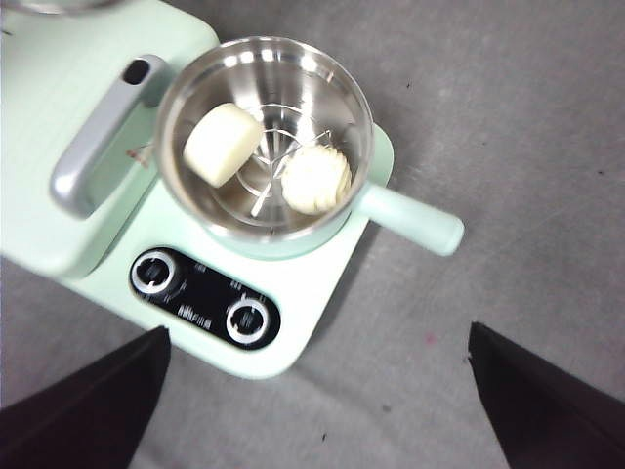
How much distance separates the camera from the surface at (303,78)?
=> 32.3 cm
The surface at (395,256) vs the surface at (265,73): is the first one nearer the camera? Return a boolean.
=> false
Which one is closer up, the surface at (408,452) or the surface at (299,97)?
=> the surface at (299,97)
how about the surface at (18,54), is it farther than 78 cm from the camera
Return a boolean.
=> false
